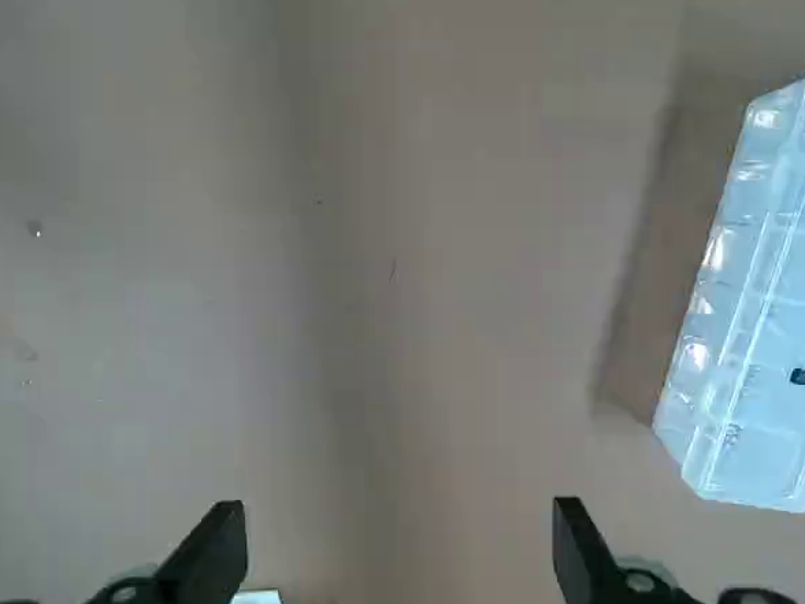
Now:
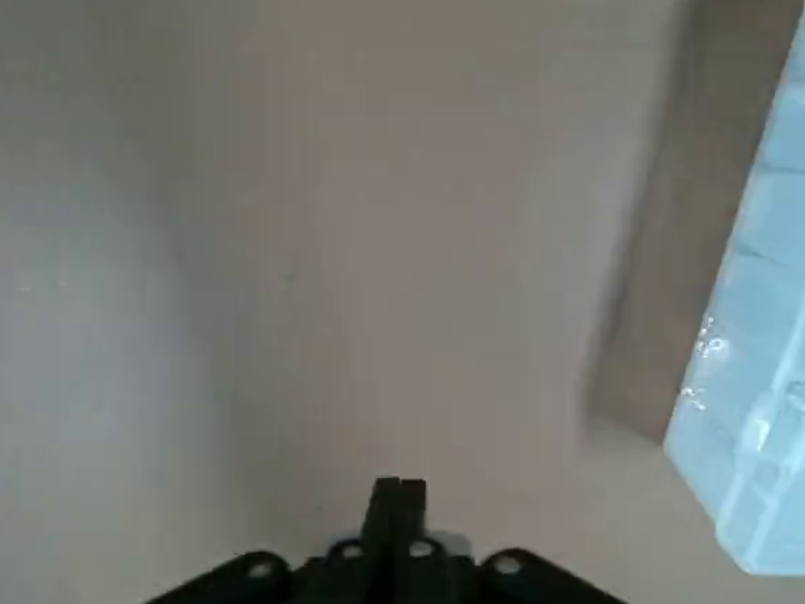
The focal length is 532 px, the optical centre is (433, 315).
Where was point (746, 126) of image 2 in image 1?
[710, 196]
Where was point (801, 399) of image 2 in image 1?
[733, 374]
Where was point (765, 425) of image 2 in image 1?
[713, 392]
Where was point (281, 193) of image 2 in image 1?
[397, 216]
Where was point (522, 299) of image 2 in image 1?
[551, 302]
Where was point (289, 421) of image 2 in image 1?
[378, 377]
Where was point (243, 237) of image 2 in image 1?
[368, 243]
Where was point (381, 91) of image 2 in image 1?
[469, 157]
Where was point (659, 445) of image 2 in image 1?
[648, 427]
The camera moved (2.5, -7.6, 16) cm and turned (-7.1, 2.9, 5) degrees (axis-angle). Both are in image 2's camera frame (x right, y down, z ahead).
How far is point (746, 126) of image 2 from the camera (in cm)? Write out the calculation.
Same point in image 1: (710, 196)
Lens distortion: small
Corrected for the turn = (710, 196) rotated by (7.1, -2.9, -5) degrees = (672, 105)
Shift in x = 672 - 746 = -74 px
Pixels from centre = 672 - 433 = 239 px
Depth = (focal length * move right - pixels from centre * move ahead) / shift = (532 * 2.5 - 239 * 16) / (-74) = (1330 - 3824) / (-74) = -2494 / (-74) = 33.7 cm
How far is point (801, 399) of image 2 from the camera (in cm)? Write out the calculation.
Same point in image 1: (733, 374)
Lens distortion: small
Corrected for the turn = (733, 374) rotated by (7.1, -2.9, -5) degrees = (699, 283)
Shift in y = 283 - 399 = -116 px
Pixels from centre = 283 - 315 = -32 px
Depth = (focal length * move down - pixels from centre * move ahead) / shift = (532 * (-7.6) - (-32) * 16) / (-116) = (-4043.2 - (-512)) / (-116) = -3531.2 / (-116) = 30.4 cm
